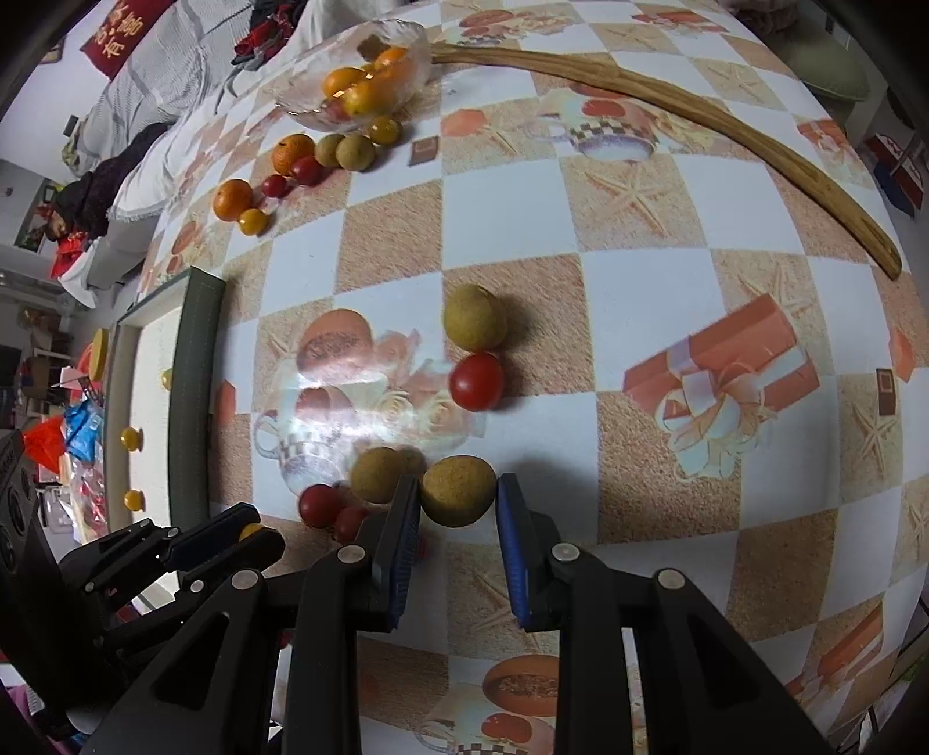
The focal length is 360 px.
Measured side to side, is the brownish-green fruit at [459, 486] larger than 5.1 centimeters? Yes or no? no
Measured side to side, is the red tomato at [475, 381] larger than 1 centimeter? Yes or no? yes
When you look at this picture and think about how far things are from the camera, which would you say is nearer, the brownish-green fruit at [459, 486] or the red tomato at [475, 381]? brownish-green fruit
